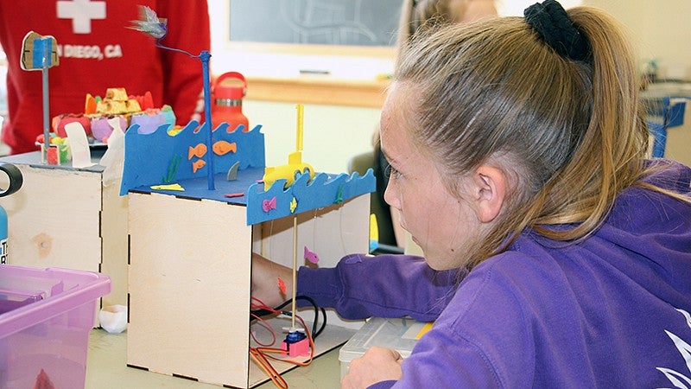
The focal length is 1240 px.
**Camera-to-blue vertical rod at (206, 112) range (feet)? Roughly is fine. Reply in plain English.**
The depth is 5 feet.

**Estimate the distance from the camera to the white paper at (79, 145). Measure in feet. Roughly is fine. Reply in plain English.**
The depth is 5 feet.

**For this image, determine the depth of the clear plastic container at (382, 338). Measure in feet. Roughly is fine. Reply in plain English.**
Looks like 5 feet.

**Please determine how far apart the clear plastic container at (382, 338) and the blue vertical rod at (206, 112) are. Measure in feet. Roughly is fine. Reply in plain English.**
1 foot

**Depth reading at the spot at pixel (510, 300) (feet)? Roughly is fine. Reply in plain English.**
The depth is 4 feet.

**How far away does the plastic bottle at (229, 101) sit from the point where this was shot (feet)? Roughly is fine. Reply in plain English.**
It's about 6 feet away.

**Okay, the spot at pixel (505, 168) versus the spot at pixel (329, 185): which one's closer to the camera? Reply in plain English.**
Looks like the spot at pixel (505, 168).

